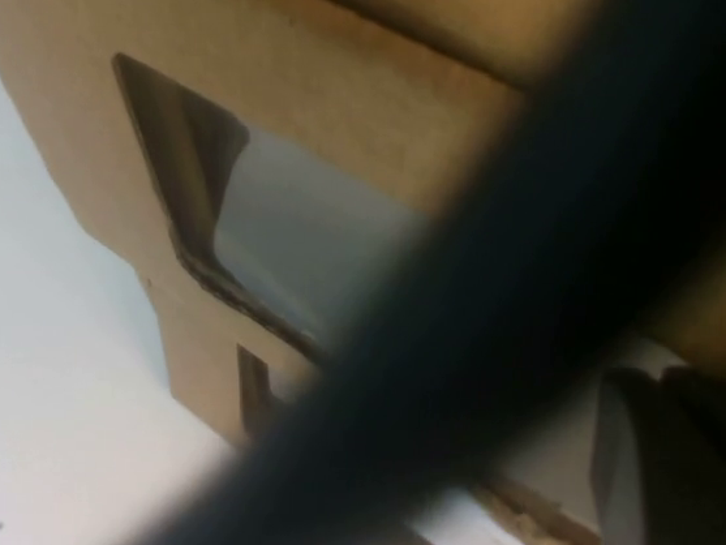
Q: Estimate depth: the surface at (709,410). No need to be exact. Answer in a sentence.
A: The distance between the lens and the surface at (709,410) is 10 cm.
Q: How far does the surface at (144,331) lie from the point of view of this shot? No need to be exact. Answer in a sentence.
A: Looking through the camera, the surface at (144,331) is about 41 cm away.
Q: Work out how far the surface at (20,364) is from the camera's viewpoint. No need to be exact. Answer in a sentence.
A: The camera sees the surface at (20,364) at a depth of 40 cm.
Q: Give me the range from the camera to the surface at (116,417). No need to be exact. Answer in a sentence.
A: Along the camera's viewing axis, the surface at (116,417) is 39 cm out.
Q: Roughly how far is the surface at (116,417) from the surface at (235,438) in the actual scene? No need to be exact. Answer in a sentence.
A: In the real scene, the surface at (116,417) and the surface at (235,438) are separated by 6 cm, point to point.
